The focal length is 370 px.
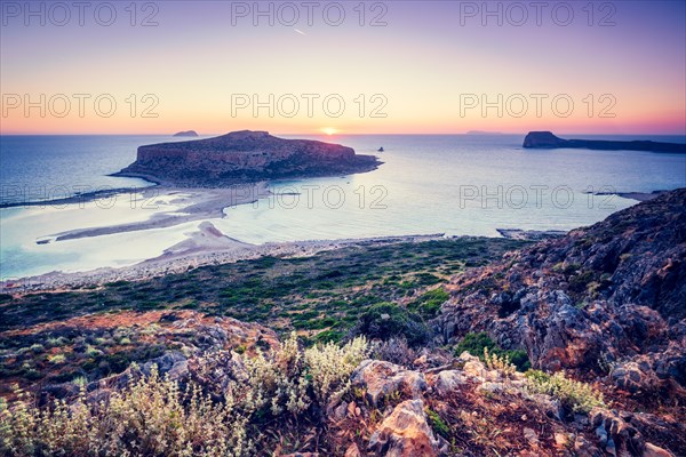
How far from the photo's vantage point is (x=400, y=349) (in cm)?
876

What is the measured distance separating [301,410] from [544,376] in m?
4.79

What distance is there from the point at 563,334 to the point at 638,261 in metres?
8.03

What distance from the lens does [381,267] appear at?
37.7m

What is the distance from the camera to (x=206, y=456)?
4.11 meters

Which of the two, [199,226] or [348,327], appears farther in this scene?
[199,226]

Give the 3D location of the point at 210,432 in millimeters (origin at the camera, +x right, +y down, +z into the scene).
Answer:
(-1593, 2462, 4469)

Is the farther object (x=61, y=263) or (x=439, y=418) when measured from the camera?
(x=61, y=263)

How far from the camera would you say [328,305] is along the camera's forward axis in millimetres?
27109

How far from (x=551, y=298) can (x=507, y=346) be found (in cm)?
256

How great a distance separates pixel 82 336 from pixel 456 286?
65.9 feet

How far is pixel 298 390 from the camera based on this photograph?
5789mm

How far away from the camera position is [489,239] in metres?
51.1

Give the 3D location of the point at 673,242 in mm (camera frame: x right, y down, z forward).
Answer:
(13690, 591, 15320)

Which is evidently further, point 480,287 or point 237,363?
point 480,287

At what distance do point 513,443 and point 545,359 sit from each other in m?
6.34

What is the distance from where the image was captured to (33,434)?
14.6ft

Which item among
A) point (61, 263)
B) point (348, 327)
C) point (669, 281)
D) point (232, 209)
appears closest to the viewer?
point (669, 281)

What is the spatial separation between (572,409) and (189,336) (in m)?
12.6

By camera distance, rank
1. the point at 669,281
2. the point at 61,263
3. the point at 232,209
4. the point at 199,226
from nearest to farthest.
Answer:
the point at 669,281
the point at 61,263
the point at 199,226
the point at 232,209

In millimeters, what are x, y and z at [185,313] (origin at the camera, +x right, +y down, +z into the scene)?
(-8734, 4732, 20578)

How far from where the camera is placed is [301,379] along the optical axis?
18.8 feet

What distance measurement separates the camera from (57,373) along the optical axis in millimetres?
11312
